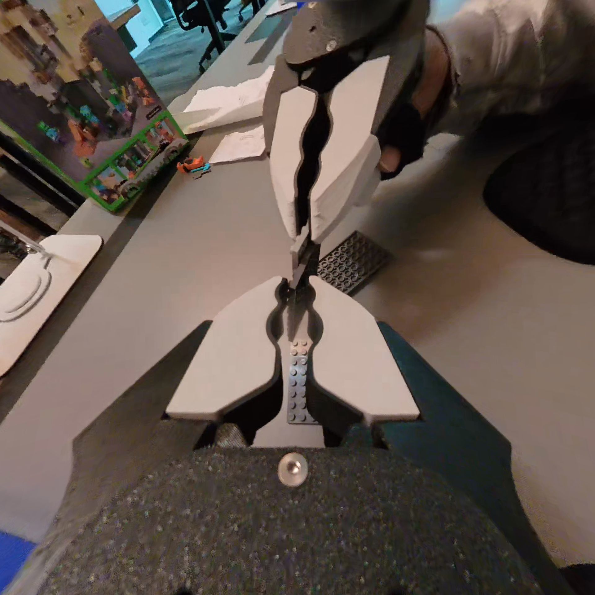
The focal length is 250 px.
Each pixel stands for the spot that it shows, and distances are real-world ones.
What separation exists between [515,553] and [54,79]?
54.2 centimetres

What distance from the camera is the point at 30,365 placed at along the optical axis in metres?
0.294

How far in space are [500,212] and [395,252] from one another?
0.298ft

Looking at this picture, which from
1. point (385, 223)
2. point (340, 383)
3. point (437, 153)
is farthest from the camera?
point (437, 153)

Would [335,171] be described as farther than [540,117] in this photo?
No

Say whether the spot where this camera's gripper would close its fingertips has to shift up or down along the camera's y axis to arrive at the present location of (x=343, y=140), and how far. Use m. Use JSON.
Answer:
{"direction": "up", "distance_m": 0.068}

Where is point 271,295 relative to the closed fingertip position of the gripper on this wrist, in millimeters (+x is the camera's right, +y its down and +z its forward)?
(-10, 8, -35)

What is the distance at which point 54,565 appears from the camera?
40 millimetres

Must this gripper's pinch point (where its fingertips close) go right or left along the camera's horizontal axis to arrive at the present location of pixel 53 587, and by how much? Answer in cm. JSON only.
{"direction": "left", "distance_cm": 3.4}

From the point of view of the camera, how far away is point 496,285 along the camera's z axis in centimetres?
19.2

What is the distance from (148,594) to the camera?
3.6cm

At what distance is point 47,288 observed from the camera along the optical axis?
1.165ft

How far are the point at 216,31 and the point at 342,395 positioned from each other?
3.617 meters

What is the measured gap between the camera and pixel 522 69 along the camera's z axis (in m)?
0.188

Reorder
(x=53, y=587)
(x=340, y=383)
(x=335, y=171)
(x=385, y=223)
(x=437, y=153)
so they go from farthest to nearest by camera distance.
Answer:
(x=437, y=153) → (x=385, y=223) → (x=335, y=171) → (x=340, y=383) → (x=53, y=587)

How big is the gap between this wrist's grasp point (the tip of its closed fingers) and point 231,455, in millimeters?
102

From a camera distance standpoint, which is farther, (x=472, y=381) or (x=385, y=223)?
(x=385, y=223)

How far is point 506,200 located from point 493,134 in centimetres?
11.5

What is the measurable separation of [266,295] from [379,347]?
0.051 meters

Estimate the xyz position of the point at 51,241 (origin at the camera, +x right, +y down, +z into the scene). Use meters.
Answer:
(-0.414, -0.094, 0.421)

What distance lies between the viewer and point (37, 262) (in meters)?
0.391

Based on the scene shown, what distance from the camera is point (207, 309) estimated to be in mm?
261

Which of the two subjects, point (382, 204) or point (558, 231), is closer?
point (558, 231)

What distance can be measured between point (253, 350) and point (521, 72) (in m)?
0.283

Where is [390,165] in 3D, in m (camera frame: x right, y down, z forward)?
(0.052, -0.073, 0.139)

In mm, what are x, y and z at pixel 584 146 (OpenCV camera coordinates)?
(237, -124, 206)

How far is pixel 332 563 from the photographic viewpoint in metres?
0.038
